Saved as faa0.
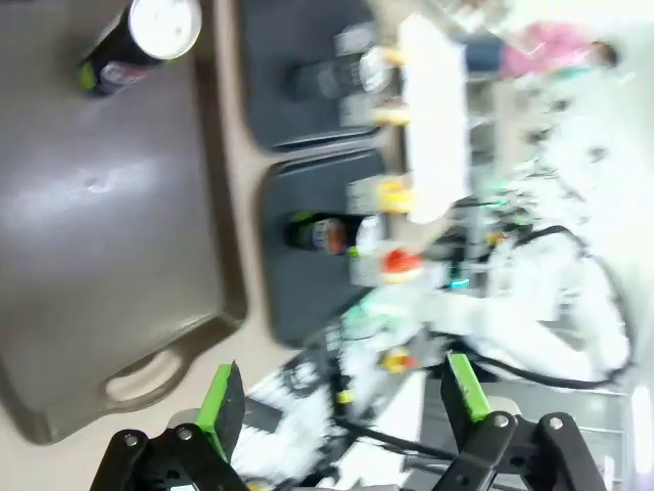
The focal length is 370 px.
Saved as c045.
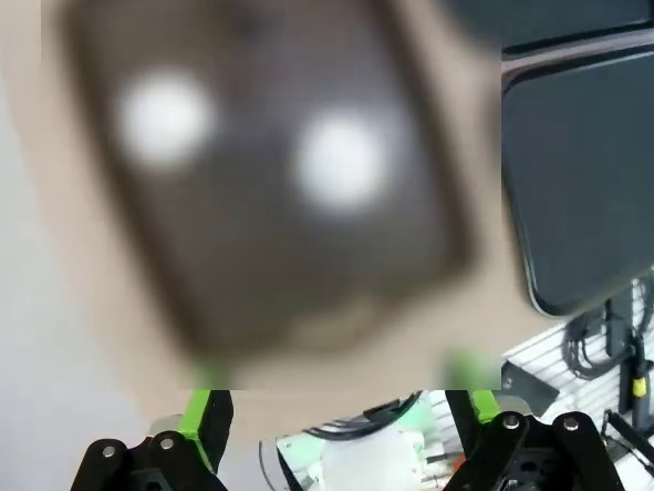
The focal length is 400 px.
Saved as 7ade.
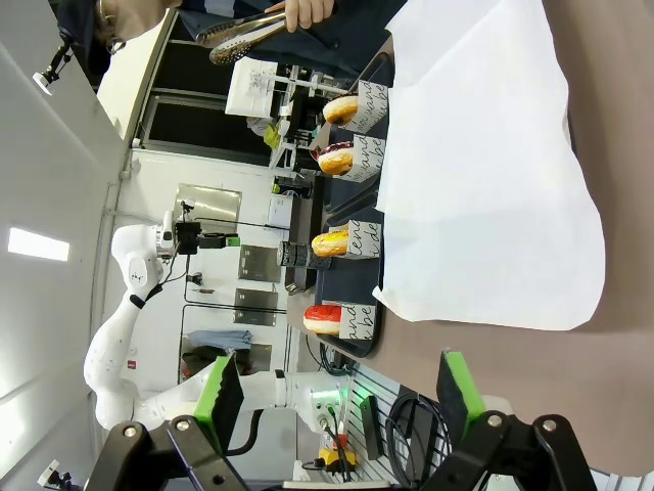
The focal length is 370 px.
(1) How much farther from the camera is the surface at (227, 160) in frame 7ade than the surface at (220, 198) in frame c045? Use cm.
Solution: 237.4cm
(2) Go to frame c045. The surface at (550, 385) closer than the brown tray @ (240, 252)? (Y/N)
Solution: N
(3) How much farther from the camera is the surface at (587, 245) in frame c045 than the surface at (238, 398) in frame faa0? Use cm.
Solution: 25.7cm
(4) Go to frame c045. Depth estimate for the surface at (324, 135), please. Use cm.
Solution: 32.8cm
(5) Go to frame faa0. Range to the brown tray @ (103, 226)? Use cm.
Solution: 27.5cm
